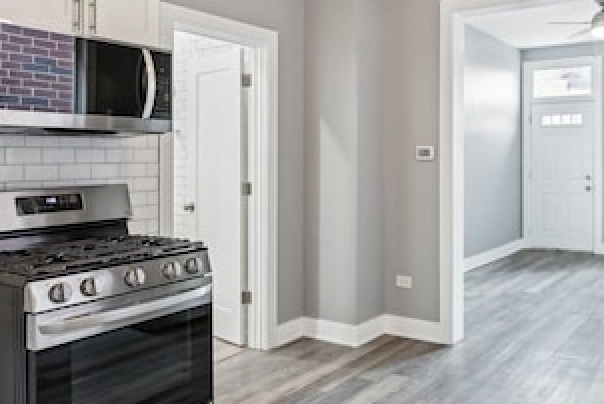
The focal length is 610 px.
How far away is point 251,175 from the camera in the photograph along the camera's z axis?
429 cm

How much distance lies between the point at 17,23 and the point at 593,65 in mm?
7082

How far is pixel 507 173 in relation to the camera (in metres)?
7.85

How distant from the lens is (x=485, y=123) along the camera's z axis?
7238mm

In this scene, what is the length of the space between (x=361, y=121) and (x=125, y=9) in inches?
72.1

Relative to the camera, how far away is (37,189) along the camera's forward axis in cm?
298

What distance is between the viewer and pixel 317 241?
177 inches

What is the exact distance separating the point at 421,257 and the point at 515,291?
1.92m

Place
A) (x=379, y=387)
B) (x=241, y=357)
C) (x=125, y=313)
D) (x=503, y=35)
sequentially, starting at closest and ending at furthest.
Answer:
(x=125, y=313) < (x=379, y=387) < (x=241, y=357) < (x=503, y=35)

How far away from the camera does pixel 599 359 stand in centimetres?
378

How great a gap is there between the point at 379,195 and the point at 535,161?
4582 mm

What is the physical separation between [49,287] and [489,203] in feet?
19.7

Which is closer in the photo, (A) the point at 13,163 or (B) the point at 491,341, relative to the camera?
(A) the point at 13,163

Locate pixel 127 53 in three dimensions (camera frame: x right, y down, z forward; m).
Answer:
(-0.78, -0.69, 2.88)

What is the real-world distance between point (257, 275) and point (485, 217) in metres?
3.90

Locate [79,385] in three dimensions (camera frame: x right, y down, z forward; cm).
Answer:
(-78, 65, 240)

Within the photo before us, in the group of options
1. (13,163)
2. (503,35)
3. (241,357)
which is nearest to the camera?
(13,163)

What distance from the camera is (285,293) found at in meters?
4.44

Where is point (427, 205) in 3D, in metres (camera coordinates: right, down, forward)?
(0.92, 0.02, 4.31)

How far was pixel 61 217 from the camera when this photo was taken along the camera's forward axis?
3043 millimetres

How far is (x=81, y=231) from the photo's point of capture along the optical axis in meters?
3.13

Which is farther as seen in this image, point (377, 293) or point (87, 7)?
point (377, 293)

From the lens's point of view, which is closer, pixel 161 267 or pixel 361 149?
pixel 161 267
